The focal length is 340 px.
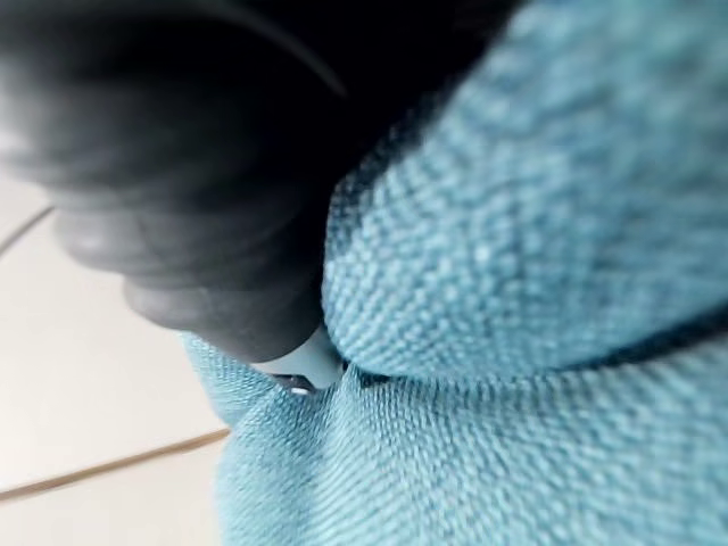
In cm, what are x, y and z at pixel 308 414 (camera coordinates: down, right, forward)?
(3.9, -1.4, 10.6)

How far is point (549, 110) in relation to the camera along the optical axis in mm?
40

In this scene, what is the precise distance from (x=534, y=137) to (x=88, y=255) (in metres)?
0.074

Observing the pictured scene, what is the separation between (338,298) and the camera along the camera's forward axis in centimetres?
6.8

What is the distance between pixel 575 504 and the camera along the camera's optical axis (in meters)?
0.051

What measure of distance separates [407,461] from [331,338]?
3.2cm

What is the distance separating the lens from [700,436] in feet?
0.136

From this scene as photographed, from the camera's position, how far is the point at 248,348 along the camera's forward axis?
83 mm

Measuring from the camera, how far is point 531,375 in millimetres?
61

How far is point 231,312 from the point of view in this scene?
7.4 cm

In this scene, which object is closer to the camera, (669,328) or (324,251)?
(669,328)

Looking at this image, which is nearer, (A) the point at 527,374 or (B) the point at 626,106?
(B) the point at 626,106

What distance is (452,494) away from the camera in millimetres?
67

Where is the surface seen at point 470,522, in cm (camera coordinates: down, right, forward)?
(4.3, 2.1, 6.3)

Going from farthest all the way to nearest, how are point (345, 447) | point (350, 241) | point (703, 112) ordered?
1. point (345, 447)
2. point (350, 241)
3. point (703, 112)

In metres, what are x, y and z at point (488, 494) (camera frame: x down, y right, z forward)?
(0.037, 0.024, 0.061)

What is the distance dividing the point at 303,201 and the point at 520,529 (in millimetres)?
66

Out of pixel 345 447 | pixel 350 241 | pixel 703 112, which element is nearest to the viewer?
pixel 703 112

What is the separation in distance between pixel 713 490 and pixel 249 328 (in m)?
0.078

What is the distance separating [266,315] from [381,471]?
1.77 inches

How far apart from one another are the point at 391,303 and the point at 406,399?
32mm

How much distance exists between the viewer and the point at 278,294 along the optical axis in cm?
7.5
